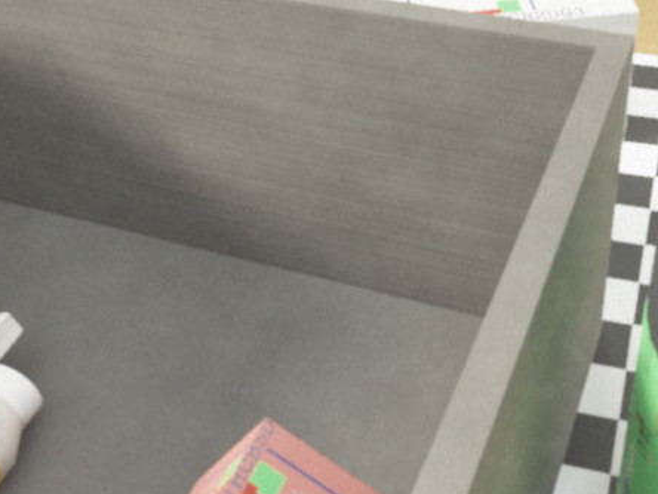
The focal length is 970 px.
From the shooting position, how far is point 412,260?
479mm

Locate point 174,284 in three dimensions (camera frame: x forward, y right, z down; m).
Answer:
(0.527, -0.081, 0.019)

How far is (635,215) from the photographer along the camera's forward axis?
1.741ft

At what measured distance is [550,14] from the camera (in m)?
0.517

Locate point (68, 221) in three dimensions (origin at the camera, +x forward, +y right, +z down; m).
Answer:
(0.573, -0.148, -0.015)

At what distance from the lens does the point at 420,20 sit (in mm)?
380

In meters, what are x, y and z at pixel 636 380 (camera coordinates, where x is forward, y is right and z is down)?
(0.296, 0.095, 0.041)

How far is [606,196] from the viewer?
378mm

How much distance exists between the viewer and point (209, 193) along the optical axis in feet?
1.669

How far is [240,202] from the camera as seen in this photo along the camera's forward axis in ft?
1.651

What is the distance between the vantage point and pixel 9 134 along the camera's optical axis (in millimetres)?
545

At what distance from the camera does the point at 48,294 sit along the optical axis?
532mm
